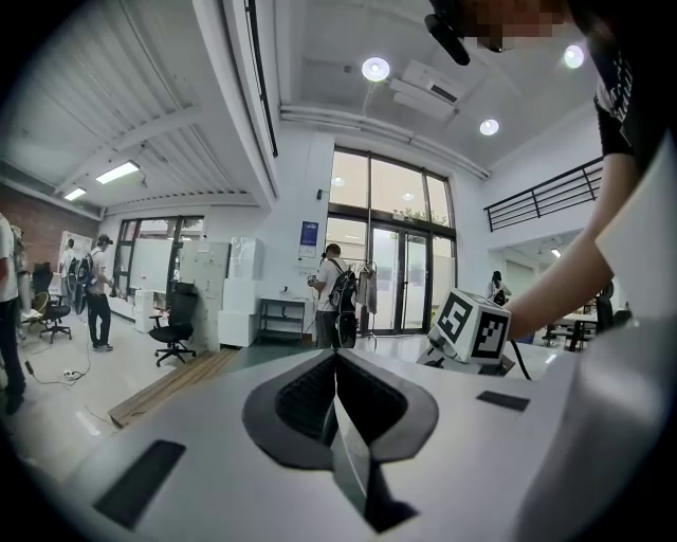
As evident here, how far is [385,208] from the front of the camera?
10.906ft

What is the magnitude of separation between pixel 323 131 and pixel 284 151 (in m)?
1.09

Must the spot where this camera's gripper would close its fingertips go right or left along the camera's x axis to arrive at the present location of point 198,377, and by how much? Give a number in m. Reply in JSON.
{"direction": "left", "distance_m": 1.472}

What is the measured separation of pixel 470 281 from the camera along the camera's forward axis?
10.601ft

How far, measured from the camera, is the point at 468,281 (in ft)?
10.57

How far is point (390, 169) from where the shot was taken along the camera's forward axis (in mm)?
3471

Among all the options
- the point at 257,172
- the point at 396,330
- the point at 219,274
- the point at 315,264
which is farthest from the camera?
the point at 396,330

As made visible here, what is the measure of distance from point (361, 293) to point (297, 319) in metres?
1.21

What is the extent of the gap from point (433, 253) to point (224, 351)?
4.54m

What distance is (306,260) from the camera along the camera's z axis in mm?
2716

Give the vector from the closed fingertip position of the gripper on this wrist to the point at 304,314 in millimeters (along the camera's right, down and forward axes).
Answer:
(-493, 660, 2480)

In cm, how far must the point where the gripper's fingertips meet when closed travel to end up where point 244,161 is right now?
211.6

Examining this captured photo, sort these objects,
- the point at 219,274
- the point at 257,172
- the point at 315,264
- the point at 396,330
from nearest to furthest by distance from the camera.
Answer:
1. the point at 257,172
2. the point at 219,274
3. the point at 315,264
4. the point at 396,330

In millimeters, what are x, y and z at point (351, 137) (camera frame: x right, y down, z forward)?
(419, -3072, 2991)

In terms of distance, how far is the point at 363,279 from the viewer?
9.405 feet

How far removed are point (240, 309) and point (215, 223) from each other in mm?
1709

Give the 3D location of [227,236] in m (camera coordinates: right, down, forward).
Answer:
(-1.869, -0.633, 2.516)

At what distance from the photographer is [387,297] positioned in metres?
3.23

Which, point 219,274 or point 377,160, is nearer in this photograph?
point 219,274

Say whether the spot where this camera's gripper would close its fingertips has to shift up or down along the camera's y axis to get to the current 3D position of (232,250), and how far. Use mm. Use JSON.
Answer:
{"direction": "up", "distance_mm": 389}

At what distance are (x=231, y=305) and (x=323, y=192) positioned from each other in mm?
2534

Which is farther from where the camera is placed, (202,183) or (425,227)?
(425,227)

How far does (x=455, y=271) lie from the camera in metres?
3.52

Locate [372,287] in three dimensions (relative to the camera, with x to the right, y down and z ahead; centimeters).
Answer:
(66.1, 25.6, 262.4)

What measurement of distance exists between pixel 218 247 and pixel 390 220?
3290 mm

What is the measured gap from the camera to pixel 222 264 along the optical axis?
6.935 feet

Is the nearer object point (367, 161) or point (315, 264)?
point (315, 264)
